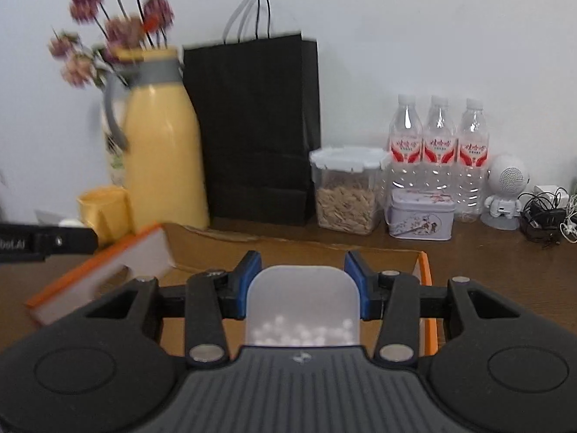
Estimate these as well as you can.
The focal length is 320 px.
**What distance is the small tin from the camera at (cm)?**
48.6 cm.

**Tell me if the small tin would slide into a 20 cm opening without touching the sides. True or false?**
True.

